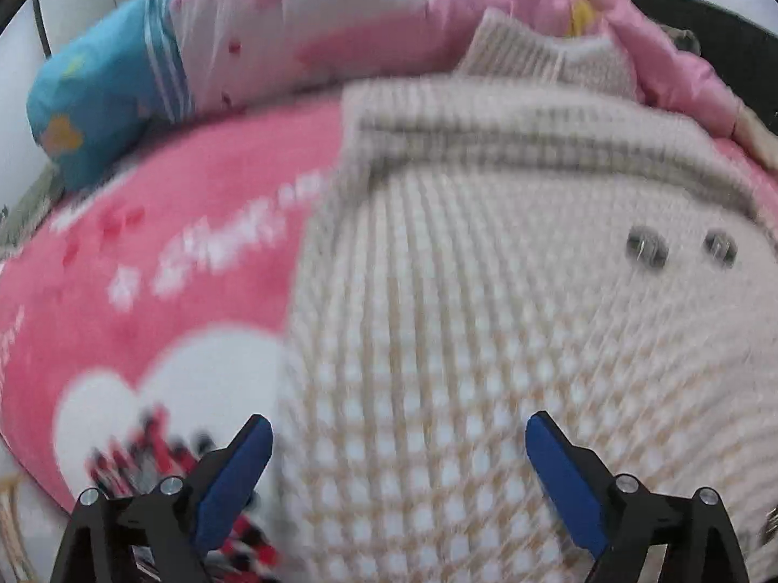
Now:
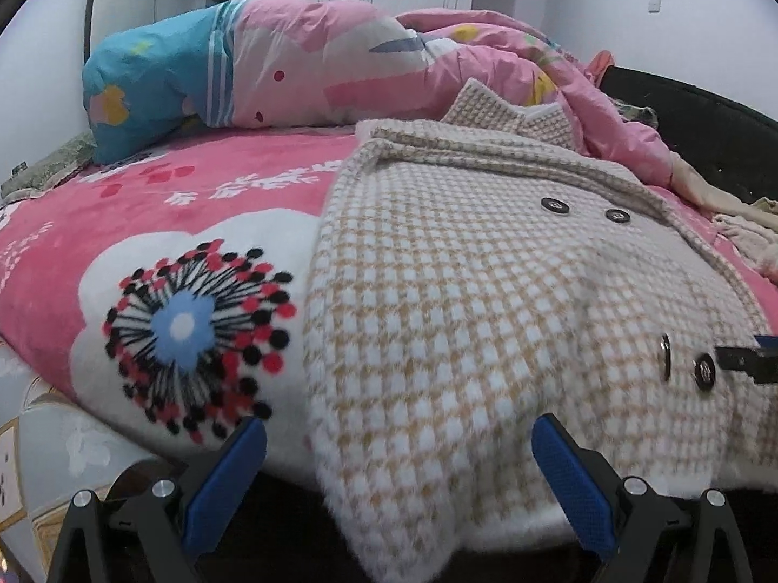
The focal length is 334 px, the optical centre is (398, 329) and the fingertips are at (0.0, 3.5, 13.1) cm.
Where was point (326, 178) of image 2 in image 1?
[295, 224]
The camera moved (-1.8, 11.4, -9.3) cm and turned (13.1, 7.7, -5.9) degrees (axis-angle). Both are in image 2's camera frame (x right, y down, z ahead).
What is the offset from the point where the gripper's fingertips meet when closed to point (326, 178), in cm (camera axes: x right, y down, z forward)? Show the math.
In image 1: (295, 224)
Lens distortion: too large to triangulate
Depth by eye: about 30.0 cm
Right of the camera: about -7.1 cm
Down from the camera: about -15.0 cm
From the fingertips = (right, down, depth) - fingertips = (-7.1, -15.0, 30.0) - (0.0, 3.5, 13.1) = (-7.1, -18.5, 16.9) cm
Between the fingers? no
